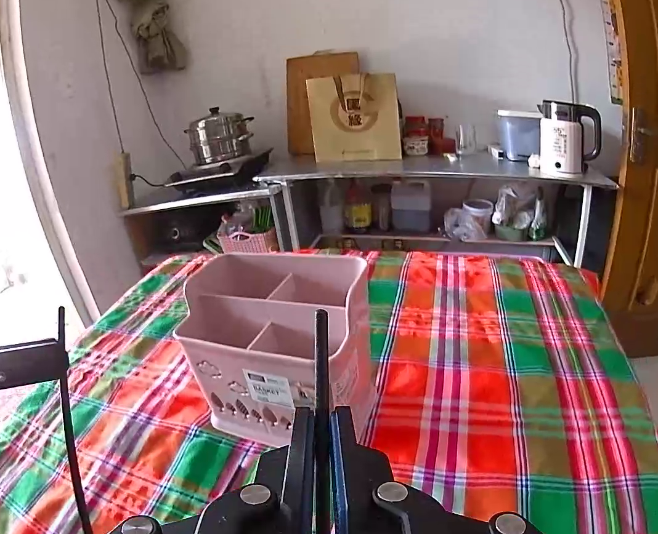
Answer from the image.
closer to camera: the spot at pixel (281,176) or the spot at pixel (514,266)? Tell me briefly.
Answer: That would be the spot at pixel (514,266).
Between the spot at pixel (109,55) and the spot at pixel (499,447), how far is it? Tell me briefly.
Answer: Best guess: 1.79 meters.
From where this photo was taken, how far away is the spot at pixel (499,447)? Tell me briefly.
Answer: Roughly 0.27 meters from the viewpoint.
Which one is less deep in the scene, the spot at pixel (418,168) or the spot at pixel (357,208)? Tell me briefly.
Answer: The spot at pixel (418,168) is nearer the lens.
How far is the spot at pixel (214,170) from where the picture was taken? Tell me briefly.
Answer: Close to 1.33 meters.
